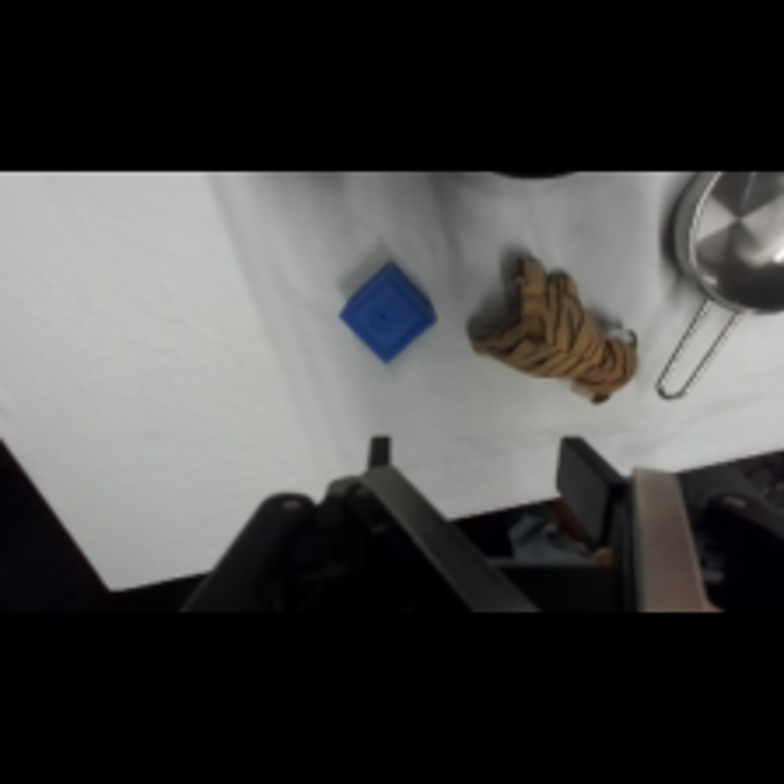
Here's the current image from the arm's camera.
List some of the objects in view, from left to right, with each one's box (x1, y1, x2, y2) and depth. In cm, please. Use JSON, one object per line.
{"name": "blue cube", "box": [340, 262, 438, 364], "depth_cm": 33.3}
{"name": "stainless steel pan", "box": [658, 172, 784, 399], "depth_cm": 34.6}

